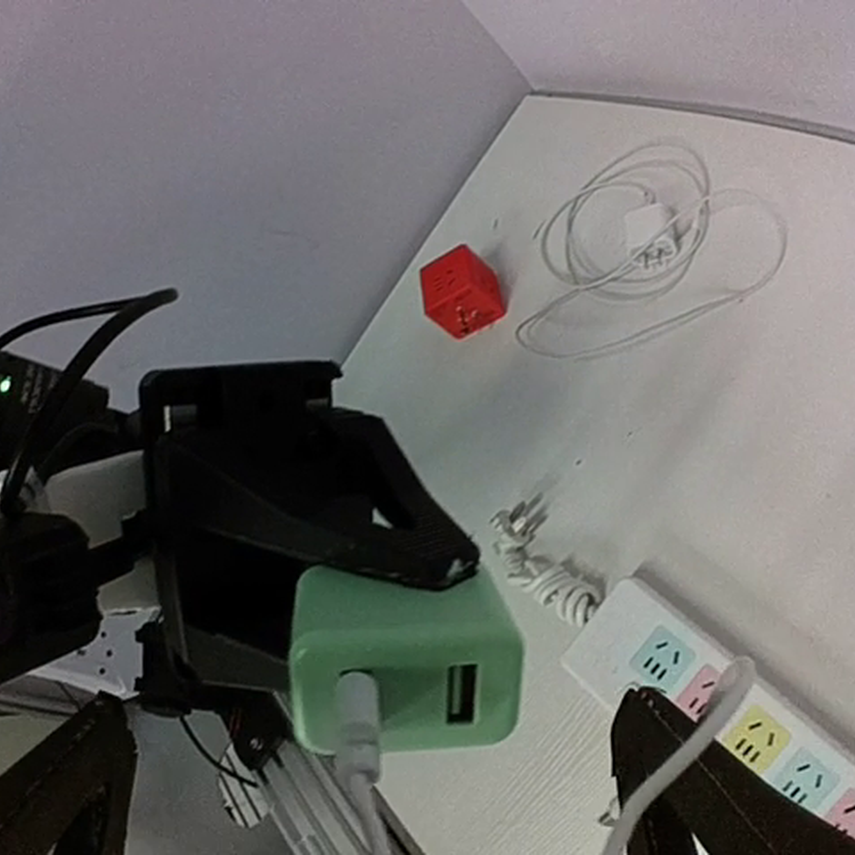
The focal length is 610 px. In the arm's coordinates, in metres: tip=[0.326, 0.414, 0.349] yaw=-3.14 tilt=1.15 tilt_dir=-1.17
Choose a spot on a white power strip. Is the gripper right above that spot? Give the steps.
White power strip: pixel (638, 642)
Spot straight below the gripper: (369, 740)
Offset right in the picture ≈ -0.049 m (measured parallel to the ground, though from here the point appears right of the landing spot)
Offset up in the picture ≈ 0.057 m
Picture right, in the arm's axes = (cos(yaw), sin(yaw)) = (cos(-3.14), sin(-3.14)) = (-1.000, -0.002)
Picture up, in the arm's axes = (-sin(yaw), cos(yaw)) = (0.002, -1.000)
Move = offset right × picture right + offset up × picture up = -0.049 × (-1.000, -0.002) + 0.057 × (0.002, -1.000) = (0.049, -0.057) m
Goal = tip + move = (0.326, 0.414) + (0.049, -0.057) = (0.375, 0.357) m
Distance to move = √(0.049² + (-0.057)²) = 0.075 m
Lined up (within 0.02 m)? 0.075 ≥ 0.02, so no
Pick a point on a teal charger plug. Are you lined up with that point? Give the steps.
Teal charger plug: pixel (444, 651)
Spot straight below the gripper: (369, 740)
Offset right in the picture ≈ 0.013 m
Offset up in the picture ≈ 0.015 m
Picture right, in the arm's axes = (cos(yaw), sin(yaw)) = (cos(-3.14), sin(-3.14)) = (-1.000, -0.002)
Picture up, in the arm's axes = (-sin(yaw), cos(yaw)) = (0.002, -1.000)
Move = offset right × picture right + offset up × picture up = 0.013 × (-1.000, -0.002) + 0.015 × (0.002, -1.000) = (-0.013, -0.015) m
Goal = tip + move = (0.326, 0.414) + (-0.013, -0.015) = (0.313, 0.399) m
Distance to move = √((-0.013)² + (-0.015)²) = 0.01985 m
Lined up (within 0.02 m)? 0.01985 < 0.02, so yes
